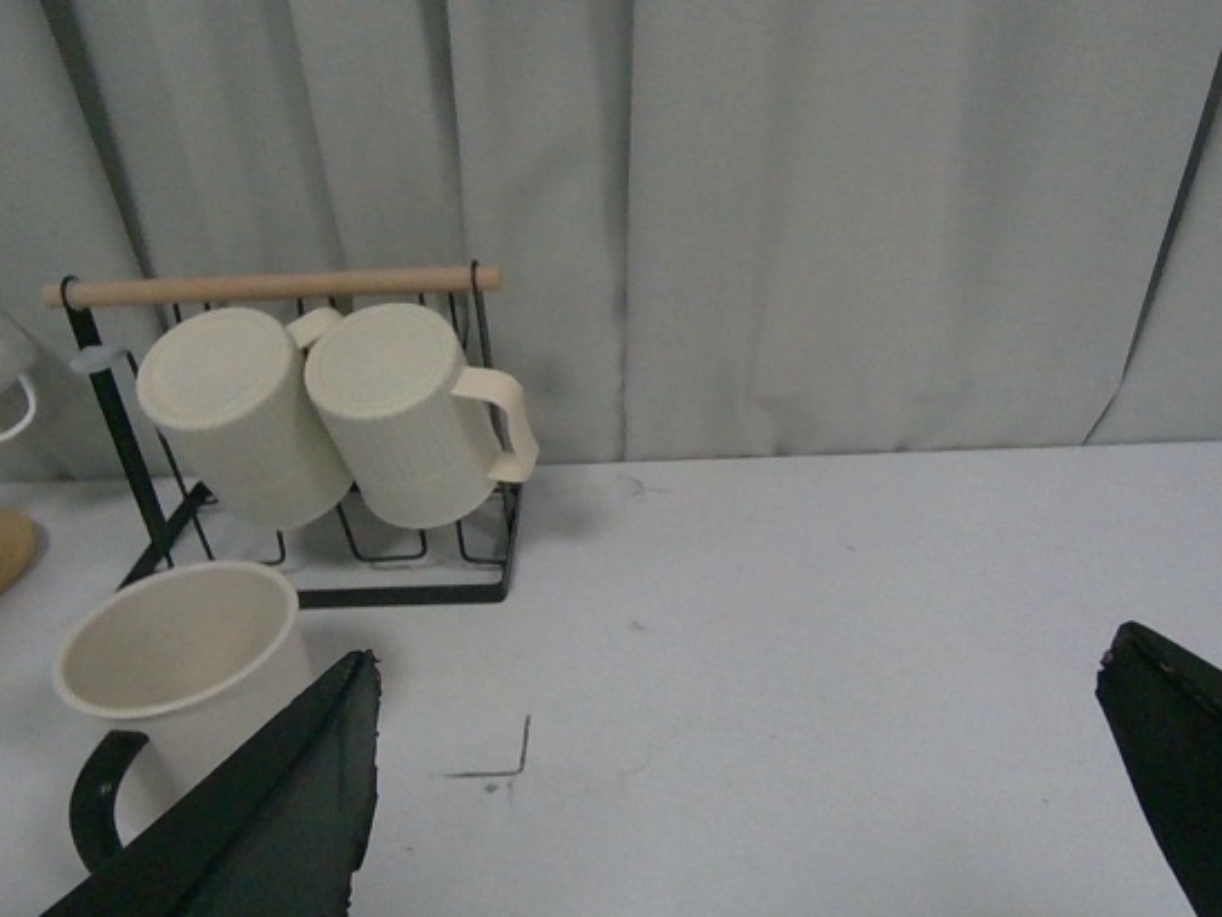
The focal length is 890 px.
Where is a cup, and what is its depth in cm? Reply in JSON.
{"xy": [395, 391], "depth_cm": 41.2}
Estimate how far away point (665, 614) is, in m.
0.503
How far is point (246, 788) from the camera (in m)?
0.076
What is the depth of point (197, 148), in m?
0.471
